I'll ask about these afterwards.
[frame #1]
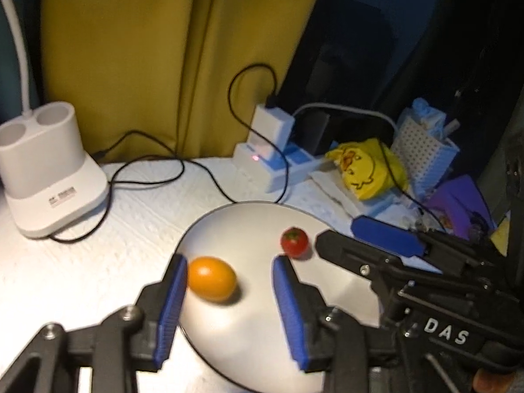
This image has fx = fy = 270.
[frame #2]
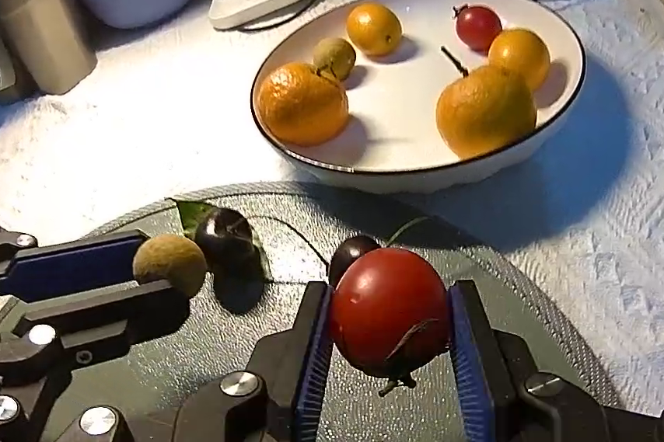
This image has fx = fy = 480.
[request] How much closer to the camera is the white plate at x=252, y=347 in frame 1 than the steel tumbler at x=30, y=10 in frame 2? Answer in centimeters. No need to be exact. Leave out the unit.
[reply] 12
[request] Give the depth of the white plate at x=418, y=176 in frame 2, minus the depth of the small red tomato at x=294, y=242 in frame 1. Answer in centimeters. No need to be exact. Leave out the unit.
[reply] -4
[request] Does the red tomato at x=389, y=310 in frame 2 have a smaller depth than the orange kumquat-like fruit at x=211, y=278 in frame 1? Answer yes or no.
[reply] yes
